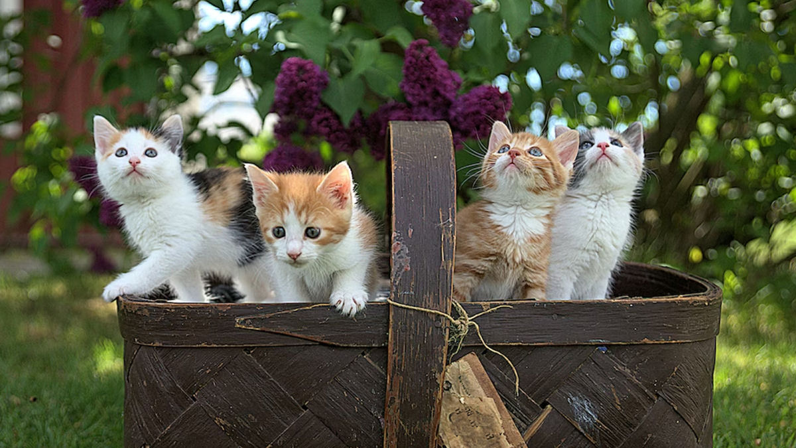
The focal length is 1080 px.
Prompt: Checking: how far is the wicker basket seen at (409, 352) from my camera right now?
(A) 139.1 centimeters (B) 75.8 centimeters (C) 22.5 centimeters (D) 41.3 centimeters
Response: B

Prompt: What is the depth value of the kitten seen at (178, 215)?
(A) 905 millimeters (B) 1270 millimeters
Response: A

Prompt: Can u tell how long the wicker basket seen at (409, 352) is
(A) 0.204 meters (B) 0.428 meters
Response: B

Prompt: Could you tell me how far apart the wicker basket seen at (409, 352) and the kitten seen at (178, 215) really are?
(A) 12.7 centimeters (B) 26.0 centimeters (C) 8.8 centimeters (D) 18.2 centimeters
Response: B

